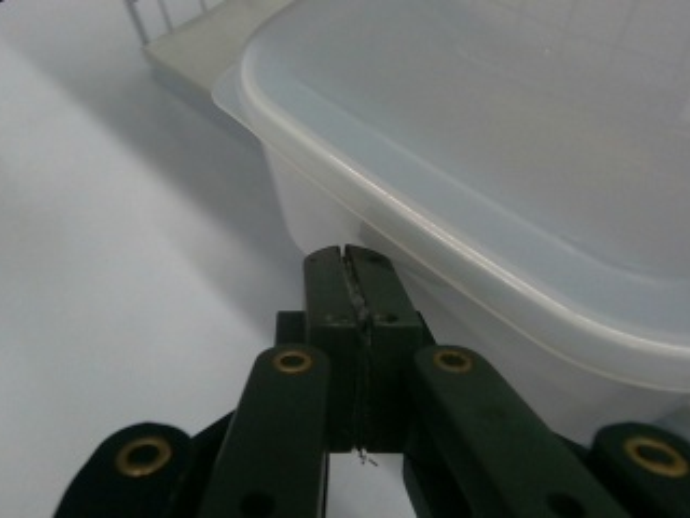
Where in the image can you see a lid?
(518, 152)

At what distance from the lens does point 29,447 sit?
140 mm

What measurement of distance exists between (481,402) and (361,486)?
82 millimetres

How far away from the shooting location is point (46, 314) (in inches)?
6.60

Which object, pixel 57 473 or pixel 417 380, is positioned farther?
pixel 57 473

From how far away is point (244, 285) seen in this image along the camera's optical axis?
171mm

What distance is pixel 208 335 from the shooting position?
0.160 meters

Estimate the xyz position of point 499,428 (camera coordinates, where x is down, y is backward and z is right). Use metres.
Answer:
(0.021, -0.059, 0.019)

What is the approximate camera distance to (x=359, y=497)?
0.427 feet

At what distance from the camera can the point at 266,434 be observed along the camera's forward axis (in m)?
0.057

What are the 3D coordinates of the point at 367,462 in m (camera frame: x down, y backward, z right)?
(0.058, -0.134, 0.006)

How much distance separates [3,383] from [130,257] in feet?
0.203

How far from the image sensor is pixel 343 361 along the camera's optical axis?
0.263 ft

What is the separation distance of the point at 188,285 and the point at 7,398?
71 mm

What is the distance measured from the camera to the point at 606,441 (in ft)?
0.196

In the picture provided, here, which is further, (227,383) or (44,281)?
(44,281)

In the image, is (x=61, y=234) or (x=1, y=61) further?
(x=1, y=61)
